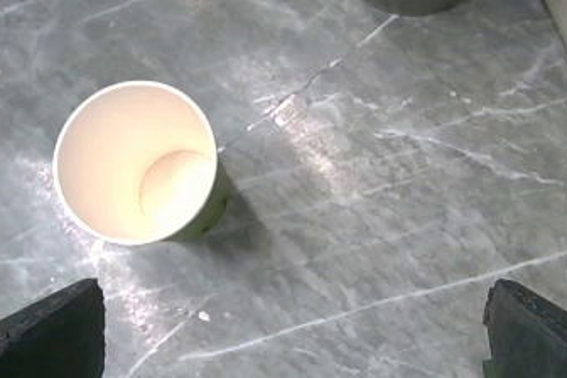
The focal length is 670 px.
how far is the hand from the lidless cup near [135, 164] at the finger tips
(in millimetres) 316
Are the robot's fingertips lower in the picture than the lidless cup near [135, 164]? yes
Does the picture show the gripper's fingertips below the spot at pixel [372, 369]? no
